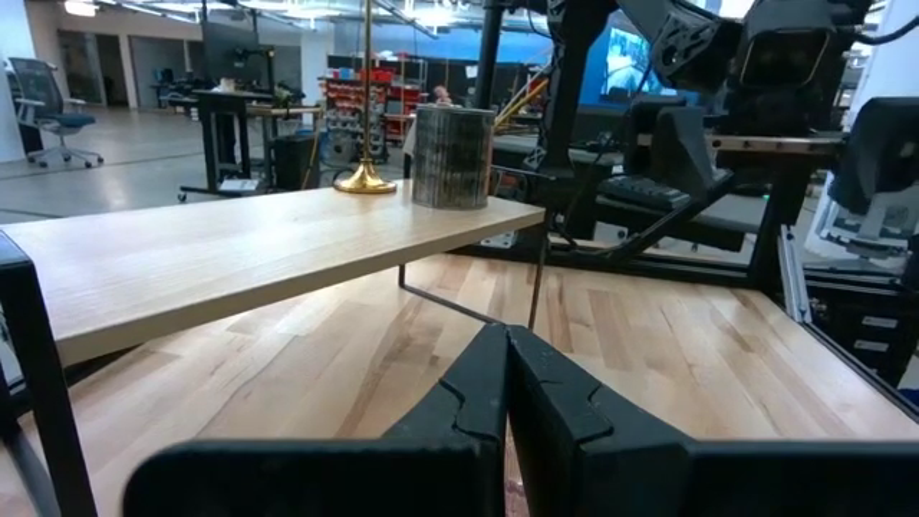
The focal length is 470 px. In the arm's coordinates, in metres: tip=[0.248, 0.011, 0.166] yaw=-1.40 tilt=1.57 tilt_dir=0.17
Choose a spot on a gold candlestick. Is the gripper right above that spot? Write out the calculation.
Gold candlestick: pixel (365, 181)
Going straight down, the gripper lands: below the picture
Gap right in the picture ≈ -0.104 m
Gap up in the picture ≈ 0.345 m
Picture right, in the arm's axes = (cos(yaw), sin(yaw)) = (cos(-1.40), sin(-1.40)) = (0.170, -0.985)
Picture up, in the arm's axes = (-sin(yaw), cos(yaw)) = (0.985, 0.170)
Move = gap right × picture right + gap up × picture up = -0.104 × (0.170, -0.985) + 0.345 × (0.985, 0.170) = (0.322, 0.161) m
Goal = tip + move = (0.248, 0.011) + (0.322, 0.161) = (0.570, 0.172) m
Distance to move = √(0.322² + 0.161²) = 0.360 m
Lined up (within 0.02 m)? 0.360 ≥ 0.02, so no
